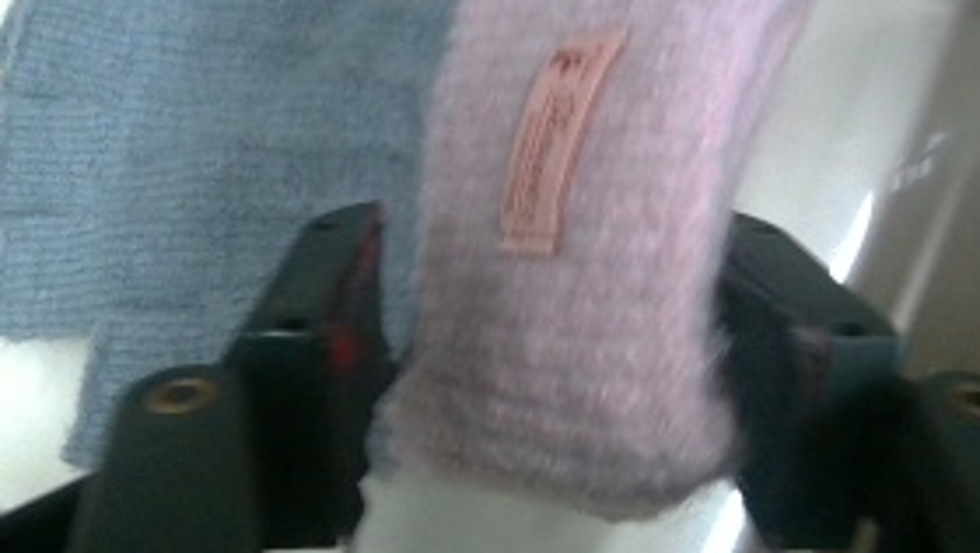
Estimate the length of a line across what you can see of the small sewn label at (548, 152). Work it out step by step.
True size ≈ 2.7 cm
Opposite edges: (517, 250), (586, 37)
Apparent size = √((586 − 517)² + (250 − 37)²) = 224 px
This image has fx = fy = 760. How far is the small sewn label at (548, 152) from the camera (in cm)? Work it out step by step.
Depth = focal length × true size / apparent size = 760 × 2.7 / 224 = 9.2 cm
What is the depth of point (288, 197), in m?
0.128
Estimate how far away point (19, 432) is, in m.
0.168
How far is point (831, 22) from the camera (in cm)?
14.8
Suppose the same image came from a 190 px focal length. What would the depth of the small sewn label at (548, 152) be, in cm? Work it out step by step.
Depth = focal length × true size / apparent size = 190 × 2.7 / 224 = 2.3 cm
